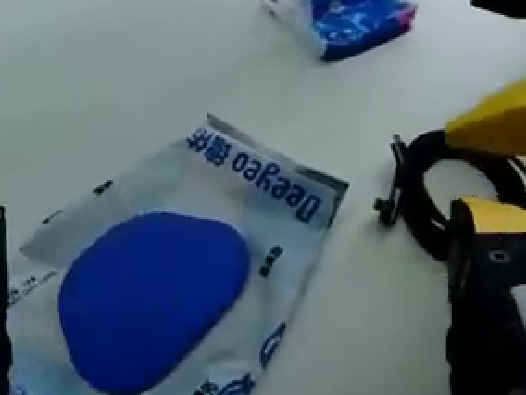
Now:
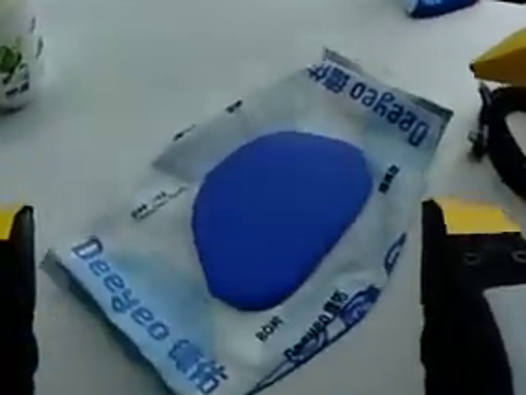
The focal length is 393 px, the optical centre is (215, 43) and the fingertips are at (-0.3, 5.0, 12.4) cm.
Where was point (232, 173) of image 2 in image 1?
[100, 258]
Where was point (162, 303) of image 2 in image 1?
[33, 382]
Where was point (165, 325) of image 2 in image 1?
out of view
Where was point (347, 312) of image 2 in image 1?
out of view
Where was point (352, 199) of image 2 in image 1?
[228, 284]
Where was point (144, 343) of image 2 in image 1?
out of view
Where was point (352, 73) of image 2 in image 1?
[235, 141]
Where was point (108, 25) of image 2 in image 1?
[1, 93]
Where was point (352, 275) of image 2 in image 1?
[225, 364]
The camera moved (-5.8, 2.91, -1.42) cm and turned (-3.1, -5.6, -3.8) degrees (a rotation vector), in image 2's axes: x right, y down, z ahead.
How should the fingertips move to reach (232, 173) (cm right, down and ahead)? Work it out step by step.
Same point in image 1: (100, 258)
Lens distortion: too large to triangulate
Estimated depth ≈ 19.9 cm
Right of the camera ≈ 0.9 cm
Down from the camera ≈ 6.9 cm
From the fingertips = (right, down, depth) - fingertips = (0.9, 6.9, 19.9) - (-0.3, 5.0, 12.4) = (1.2, 1.9, 7.5) cm
If I closed now, would that point be between the fingertips? no
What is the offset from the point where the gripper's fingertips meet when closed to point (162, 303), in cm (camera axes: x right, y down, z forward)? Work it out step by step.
Same point in image 1: (33, 382)
Lens distortion: too large to triangulate
Estimated depth ≈ 14.1 cm
Right of the camera ≈ -2.3 cm
Down from the camera ≈ 11.2 cm
From the fingertips = (right, down, depth) - fingertips = (-2.3, 11.2, 14.1) - (-0.3, 5.0, 12.4) = (-2.0, 6.2, 1.7) cm
If I closed now, would that point be between the fingertips? no
